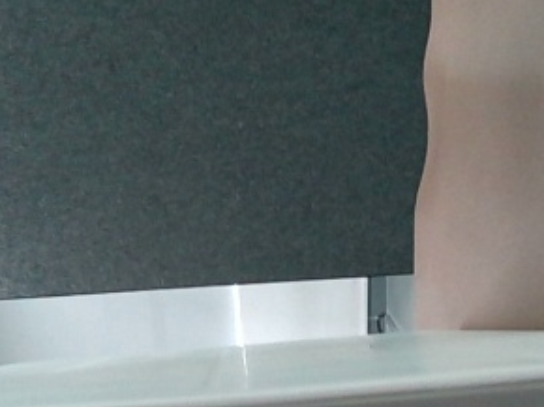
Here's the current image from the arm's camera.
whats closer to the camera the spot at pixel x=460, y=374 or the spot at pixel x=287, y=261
the spot at pixel x=460, y=374
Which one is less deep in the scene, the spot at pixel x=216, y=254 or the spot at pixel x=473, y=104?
the spot at pixel x=473, y=104
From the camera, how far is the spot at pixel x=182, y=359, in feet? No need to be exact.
1 ft
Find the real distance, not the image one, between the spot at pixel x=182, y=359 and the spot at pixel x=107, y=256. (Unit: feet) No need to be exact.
8 ft
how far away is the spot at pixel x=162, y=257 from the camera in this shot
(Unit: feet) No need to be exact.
8 ft
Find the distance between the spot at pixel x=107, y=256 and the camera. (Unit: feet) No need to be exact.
8 ft
